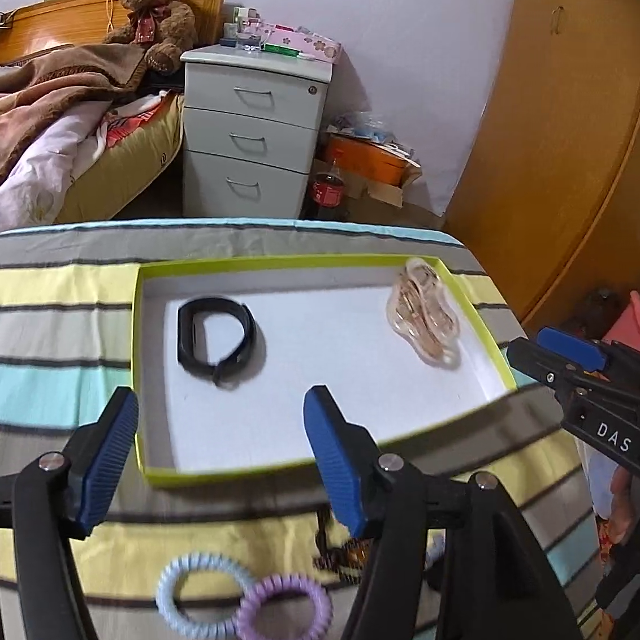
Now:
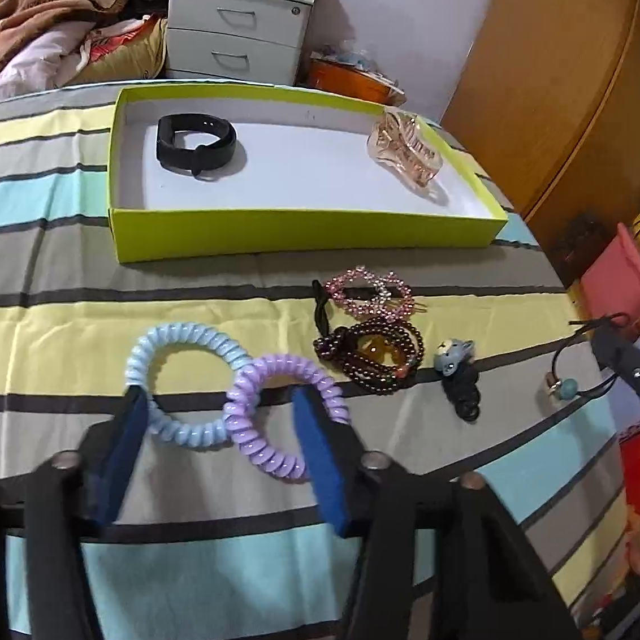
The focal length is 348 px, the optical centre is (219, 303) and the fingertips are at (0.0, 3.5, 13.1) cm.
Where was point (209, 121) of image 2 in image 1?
[229, 306]
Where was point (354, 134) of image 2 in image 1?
[375, 289]
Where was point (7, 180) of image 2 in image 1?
[31, 365]
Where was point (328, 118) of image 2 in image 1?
[349, 277]
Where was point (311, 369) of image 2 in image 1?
[309, 584]
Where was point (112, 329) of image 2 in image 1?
[149, 548]
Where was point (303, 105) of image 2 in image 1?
[325, 268]
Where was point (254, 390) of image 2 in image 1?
[259, 602]
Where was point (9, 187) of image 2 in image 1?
[34, 376]
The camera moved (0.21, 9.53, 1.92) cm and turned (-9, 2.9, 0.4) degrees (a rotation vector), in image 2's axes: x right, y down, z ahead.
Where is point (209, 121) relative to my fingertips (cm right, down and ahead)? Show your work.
In image 1: (229, 306)
Lens distortion: too large to triangulate
Estimated depth: about 23.3 cm
Right of the camera: about -0.7 cm
Down from the camera: about -13.5 cm
Offset = (right, down, depth) - fingertips = (-0.7, -13.5, 23.3) - (0.0, 3.5, 13.1) = (-0.7, -17.0, 10.2) cm
Between the fingers? no
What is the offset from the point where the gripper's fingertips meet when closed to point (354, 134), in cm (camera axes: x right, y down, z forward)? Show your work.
In image 1: (375, 289)
Lens distortion: too large to triangulate
Estimated depth: about 27.6 cm
Right of the camera: about 12.5 cm
Down from the camera: about -15.5 cm
Offset = (right, down, depth) - fingertips = (12.5, -15.5, 27.6) - (0.0, 3.5, 13.1) = (12.5, -19.0, 14.5) cm
Between the fingers? no
